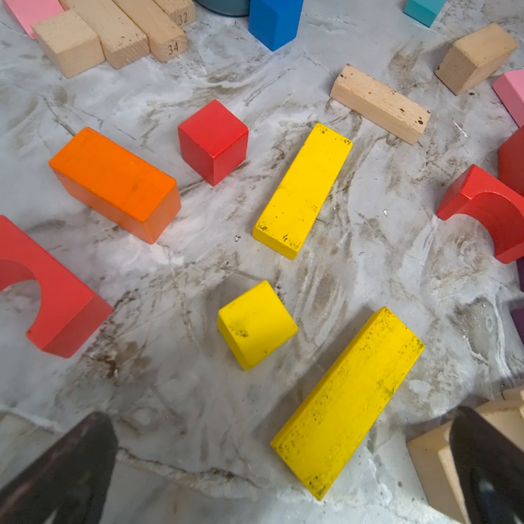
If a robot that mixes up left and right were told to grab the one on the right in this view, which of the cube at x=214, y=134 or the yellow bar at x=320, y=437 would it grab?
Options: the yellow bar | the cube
the cube
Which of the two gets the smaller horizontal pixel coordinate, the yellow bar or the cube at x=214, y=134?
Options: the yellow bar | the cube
the cube
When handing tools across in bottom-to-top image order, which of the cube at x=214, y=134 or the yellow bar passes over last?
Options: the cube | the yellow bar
the cube
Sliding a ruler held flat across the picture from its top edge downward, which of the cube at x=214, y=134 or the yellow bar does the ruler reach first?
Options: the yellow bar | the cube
the cube
